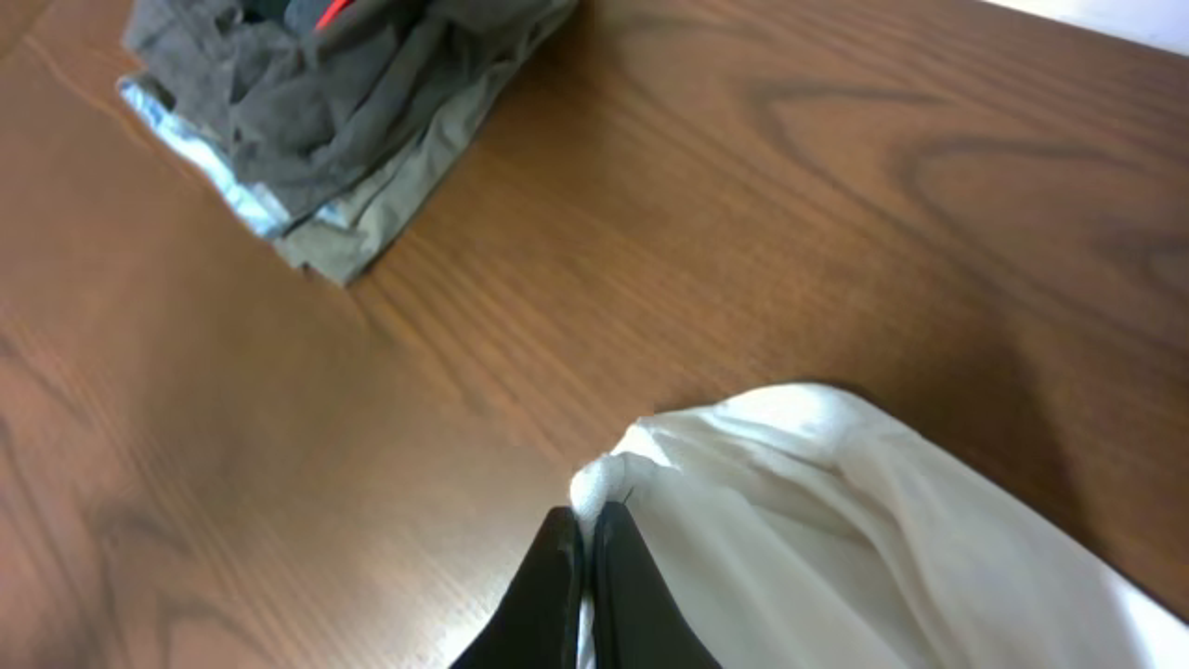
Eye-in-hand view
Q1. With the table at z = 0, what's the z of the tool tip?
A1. 221 millimetres

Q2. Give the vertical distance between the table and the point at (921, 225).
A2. 0 millimetres

